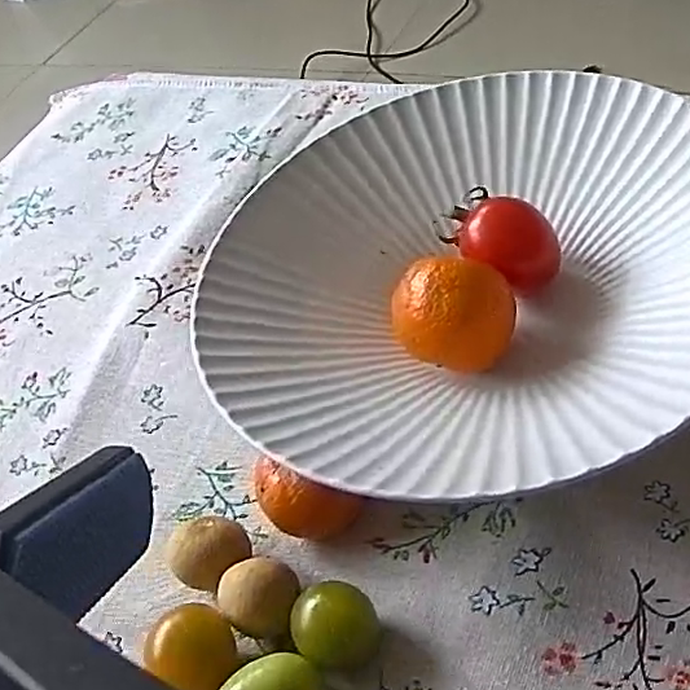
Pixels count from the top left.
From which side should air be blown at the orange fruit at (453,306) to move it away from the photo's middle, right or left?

Left

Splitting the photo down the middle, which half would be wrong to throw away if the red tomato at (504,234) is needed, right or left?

Right

